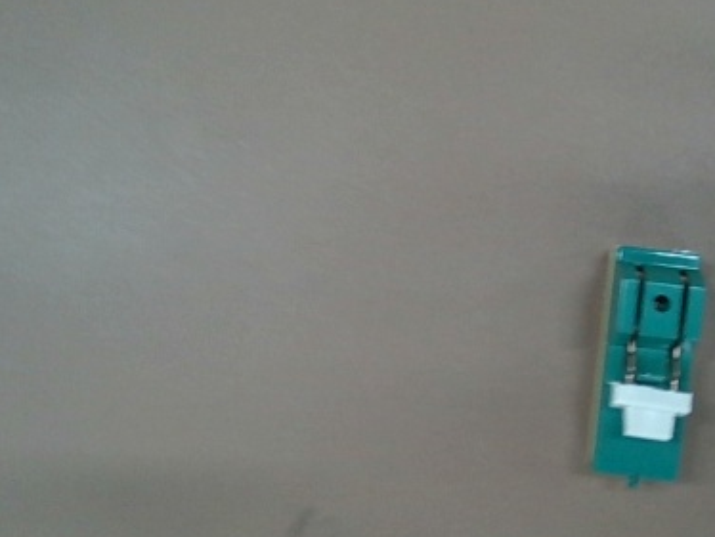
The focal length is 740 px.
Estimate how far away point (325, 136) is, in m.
0.422
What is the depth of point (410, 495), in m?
0.419
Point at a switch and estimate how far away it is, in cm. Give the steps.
Pixel: (649, 364)
Endpoints: (597, 360), (692, 371)
Apparent size = √((692 − 597)² + (371 − 360)²) = 96 px
Physical size ≈ 4.8 cm
Distance = focal length × physical size ÷ apparent size = 740 × 4.8 ÷ 96 = 37.0 cm
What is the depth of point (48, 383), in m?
0.432
